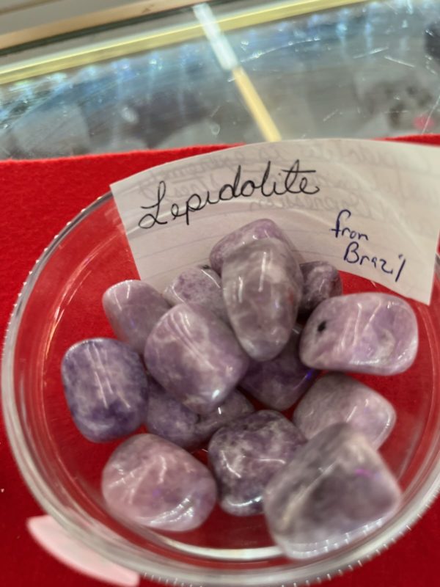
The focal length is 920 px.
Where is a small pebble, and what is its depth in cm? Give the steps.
Position in the image: (330, 494)
Endpoints: (274, 539), (378, 454)
Apparent size = √((378 − 274)² + (539 − 454)²) = 134 px
True size ≈ 2.5 cm
Distance = focal length × true size / apparent size = 920 × 2.5 / 134 = 17.2 cm
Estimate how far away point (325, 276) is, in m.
0.202
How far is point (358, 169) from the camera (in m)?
0.196
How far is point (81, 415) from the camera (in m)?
0.189
